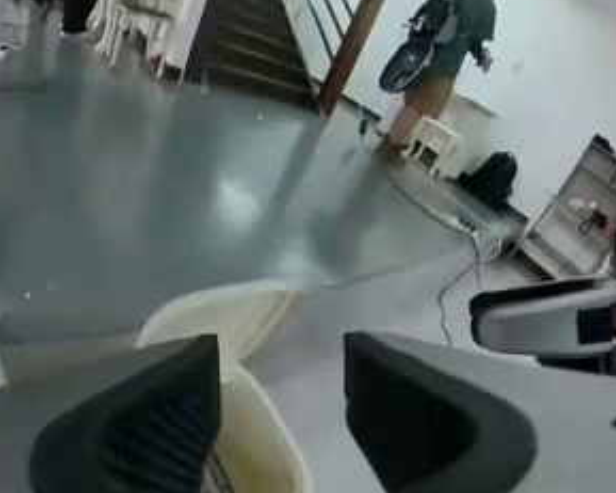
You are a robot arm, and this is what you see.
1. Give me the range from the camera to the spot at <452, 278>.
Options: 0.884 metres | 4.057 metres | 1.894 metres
1.894 metres
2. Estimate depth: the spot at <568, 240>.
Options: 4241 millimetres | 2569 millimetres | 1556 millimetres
2569 millimetres
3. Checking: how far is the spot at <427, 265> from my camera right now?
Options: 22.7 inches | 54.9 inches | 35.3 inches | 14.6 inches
54.9 inches
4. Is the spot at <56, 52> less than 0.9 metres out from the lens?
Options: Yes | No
No
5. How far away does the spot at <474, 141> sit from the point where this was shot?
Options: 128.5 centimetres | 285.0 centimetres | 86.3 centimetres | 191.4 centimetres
285.0 centimetres
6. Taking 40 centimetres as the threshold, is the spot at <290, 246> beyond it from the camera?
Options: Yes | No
Yes
